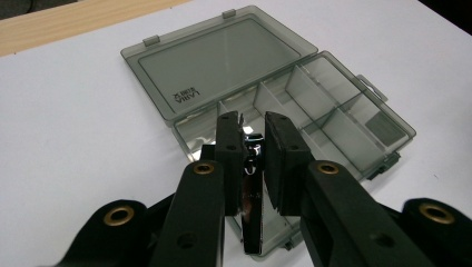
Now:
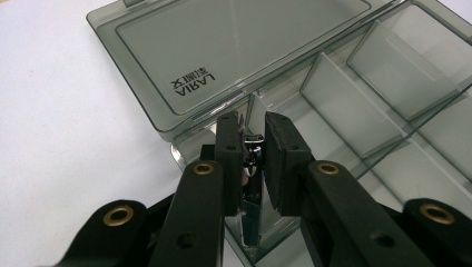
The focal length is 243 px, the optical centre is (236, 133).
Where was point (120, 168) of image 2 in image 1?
[138, 144]
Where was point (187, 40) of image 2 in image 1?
[184, 70]
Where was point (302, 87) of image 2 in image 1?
[253, 102]
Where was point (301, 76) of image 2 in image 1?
[252, 95]
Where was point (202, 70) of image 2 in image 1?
[192, 89]
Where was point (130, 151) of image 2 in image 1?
[144, 135]
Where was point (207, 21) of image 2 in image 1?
[198, 58]
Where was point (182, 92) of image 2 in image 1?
[179, 101]
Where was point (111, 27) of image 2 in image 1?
[136, 58]
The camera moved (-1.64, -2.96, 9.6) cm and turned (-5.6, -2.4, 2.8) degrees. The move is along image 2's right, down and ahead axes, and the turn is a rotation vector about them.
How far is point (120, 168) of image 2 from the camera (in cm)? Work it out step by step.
Same point in image 1: (138, 144)
Lens distortion: small
With the camera's turn undone = (138, 144) rotated by (5.6, 2.4, -2.8) degrees = (150, 125)
Disparity in y = 125 - 168 = -43 px
Pixels from centre = 125 - 133 = -8 px
Depth = (focal length * move down - pixels from centre * move ahead) / disparity = (243 * (-2.96) - (-8) * 9.6) / (-43) = (-719.28 - (-76.8)) / (-43) = -642.48 / (-43) = 14.9 cm
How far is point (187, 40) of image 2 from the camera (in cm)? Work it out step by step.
Same point in image 1: (184, 70)
Lens distortion: small
With the camera's turn undone = (184, 70) rotated by (5.6, 2.4, -2.8) degrees = (189, 47)
Disparity in y = 47 - 40 = 7 px, too small to triangulate
Depth by eye ~ 18.1 cm
